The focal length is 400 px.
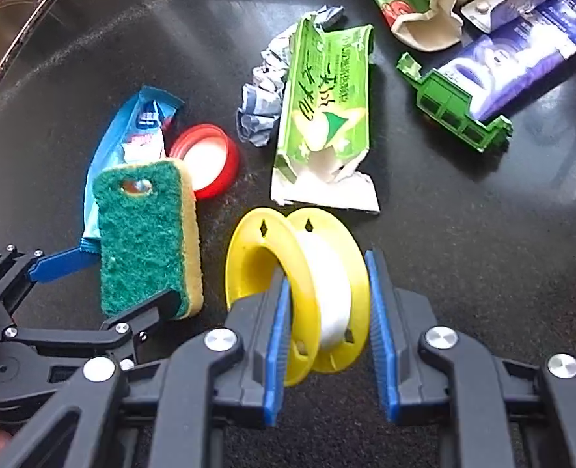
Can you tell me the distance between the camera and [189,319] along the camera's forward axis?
0.839ft

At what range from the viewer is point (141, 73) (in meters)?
0.342

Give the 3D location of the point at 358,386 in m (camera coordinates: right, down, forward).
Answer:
(0.037, 0.085, 0.208)

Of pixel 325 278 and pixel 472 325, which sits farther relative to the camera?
pixel 472 325

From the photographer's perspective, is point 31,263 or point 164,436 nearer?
point 164,436

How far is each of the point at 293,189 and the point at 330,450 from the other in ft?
0.493

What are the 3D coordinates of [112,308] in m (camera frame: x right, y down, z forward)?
(-0.112, 0.051, 0.235)

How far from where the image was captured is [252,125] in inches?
9.30

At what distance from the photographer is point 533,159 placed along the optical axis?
198 millimetres

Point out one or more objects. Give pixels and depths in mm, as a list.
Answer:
- crumpled wrapper (267,88): 240 mm
- purple tube (531,53): 194 mm
- flattened green carton (326,111): 224 mm
- yellow spool (303,287): 102 mm
- red lid (207,160): 273 mm

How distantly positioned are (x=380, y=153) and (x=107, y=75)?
30.3 centimetres

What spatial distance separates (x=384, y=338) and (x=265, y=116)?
187mm

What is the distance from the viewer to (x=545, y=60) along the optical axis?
0.190 meters

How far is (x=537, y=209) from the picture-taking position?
0.192 m

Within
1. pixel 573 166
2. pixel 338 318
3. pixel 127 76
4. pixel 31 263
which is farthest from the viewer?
pixel 127 76

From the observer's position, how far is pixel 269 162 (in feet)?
0.863

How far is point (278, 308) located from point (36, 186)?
0.382 metres

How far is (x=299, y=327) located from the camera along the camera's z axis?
10.2 cm
